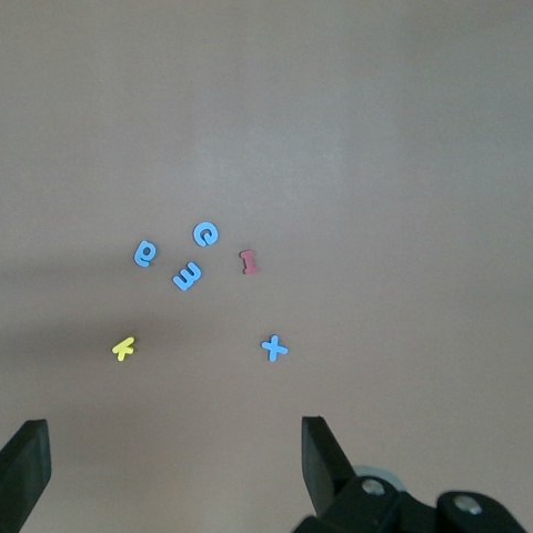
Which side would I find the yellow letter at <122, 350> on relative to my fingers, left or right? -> left
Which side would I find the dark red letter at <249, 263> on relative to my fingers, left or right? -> right
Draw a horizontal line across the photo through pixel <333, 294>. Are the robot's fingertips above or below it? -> below
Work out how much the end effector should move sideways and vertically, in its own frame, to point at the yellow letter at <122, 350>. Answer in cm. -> 9.7 centimetres to the left; 10.1 centimetres down
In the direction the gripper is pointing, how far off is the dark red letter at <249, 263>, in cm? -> 42.2 centimetres
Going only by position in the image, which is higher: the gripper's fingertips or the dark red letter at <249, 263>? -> the dark red letter at <249, 263>
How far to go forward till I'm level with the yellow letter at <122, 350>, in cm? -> 41.5 centimetres
